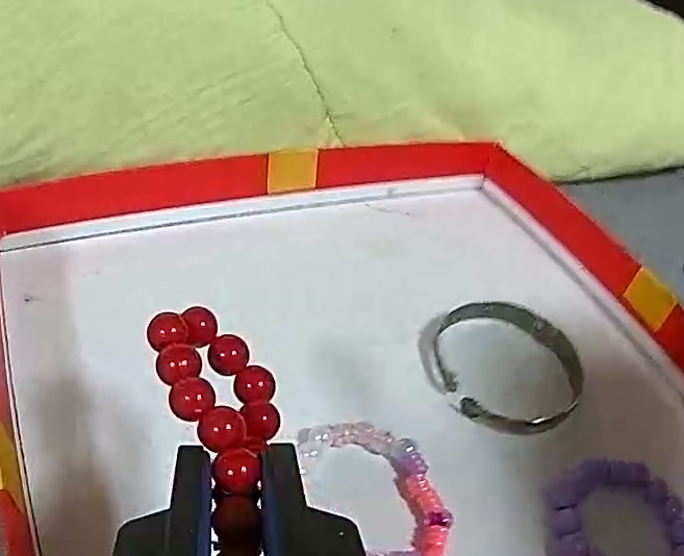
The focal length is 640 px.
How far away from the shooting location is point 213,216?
28.1 cm

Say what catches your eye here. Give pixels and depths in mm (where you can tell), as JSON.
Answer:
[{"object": "red bead bracelet", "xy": [217, 375]}, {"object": "light green folded quilt", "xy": [120, 21], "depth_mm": 245}, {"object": "purple bead bracelet", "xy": [621, 527]}, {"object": "red box", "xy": [537, 209], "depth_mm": 325}, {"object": "silver bangle", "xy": [501, 371]}, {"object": "pink bead bracelet", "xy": [390, 499]}]

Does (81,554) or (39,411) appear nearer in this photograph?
(81,554)

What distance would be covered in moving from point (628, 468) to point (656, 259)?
0.187 metres

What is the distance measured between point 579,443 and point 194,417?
0.512ft

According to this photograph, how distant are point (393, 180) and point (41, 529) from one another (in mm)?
234

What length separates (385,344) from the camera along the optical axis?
9.54 inches

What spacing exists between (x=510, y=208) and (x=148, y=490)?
0.243 meters

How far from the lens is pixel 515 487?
0.658 ft

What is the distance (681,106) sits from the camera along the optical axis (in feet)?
1.342

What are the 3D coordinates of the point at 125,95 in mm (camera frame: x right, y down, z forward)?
(-92, -81, 259)

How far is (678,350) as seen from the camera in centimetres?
25.8

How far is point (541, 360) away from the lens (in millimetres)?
250

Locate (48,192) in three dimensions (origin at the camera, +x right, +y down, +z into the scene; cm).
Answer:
(-11.9, -3.6, 24.1)

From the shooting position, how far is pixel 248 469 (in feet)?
0.362

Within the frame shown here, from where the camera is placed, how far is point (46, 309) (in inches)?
8.77

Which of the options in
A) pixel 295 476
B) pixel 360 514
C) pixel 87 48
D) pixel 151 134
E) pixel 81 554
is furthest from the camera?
pixel 151 134

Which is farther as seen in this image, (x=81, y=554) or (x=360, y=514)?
(x=360, y=514)
